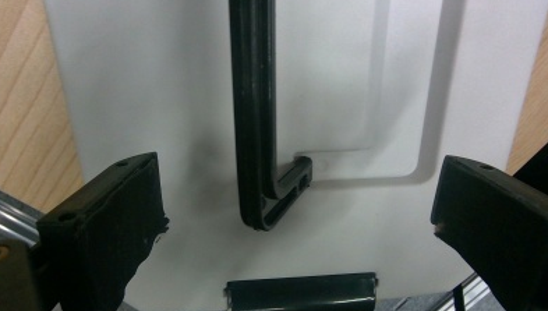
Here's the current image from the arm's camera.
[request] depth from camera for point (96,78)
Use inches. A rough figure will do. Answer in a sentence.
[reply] It's about 4 inches away.
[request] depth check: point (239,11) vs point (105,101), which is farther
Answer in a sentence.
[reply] Point (105,101) is further.
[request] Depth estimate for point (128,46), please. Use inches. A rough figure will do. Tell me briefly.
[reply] Depth: 4 inches.
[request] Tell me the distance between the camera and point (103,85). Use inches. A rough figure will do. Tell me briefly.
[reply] Somewhere near 4 inches.
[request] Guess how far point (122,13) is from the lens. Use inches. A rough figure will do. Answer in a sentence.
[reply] That's 4 inches.
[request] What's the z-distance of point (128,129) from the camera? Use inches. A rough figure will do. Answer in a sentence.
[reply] I'd say 5 inches.
